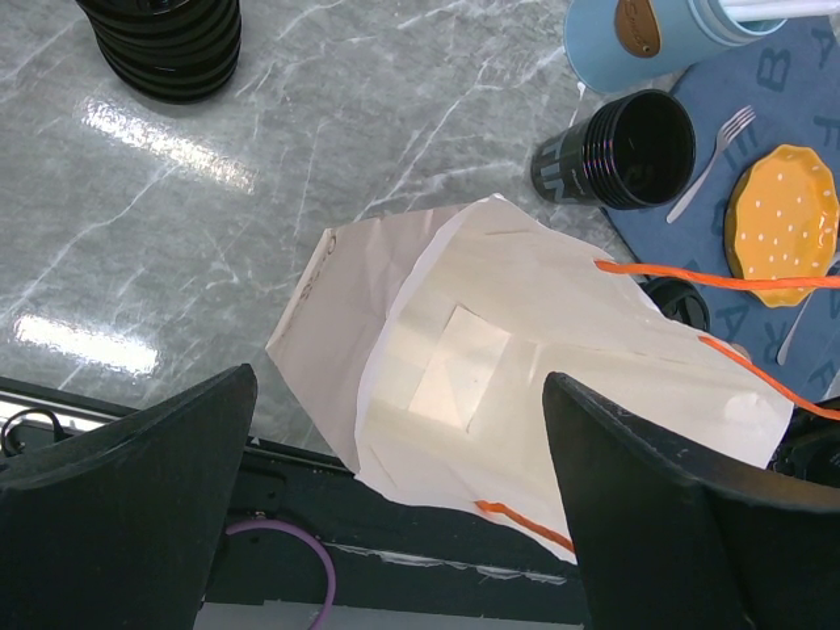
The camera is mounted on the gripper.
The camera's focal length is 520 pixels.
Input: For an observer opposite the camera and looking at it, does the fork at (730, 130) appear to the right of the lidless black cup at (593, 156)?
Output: No
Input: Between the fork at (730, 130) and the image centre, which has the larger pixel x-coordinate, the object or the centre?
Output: The object
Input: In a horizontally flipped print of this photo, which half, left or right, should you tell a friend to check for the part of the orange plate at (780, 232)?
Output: Left
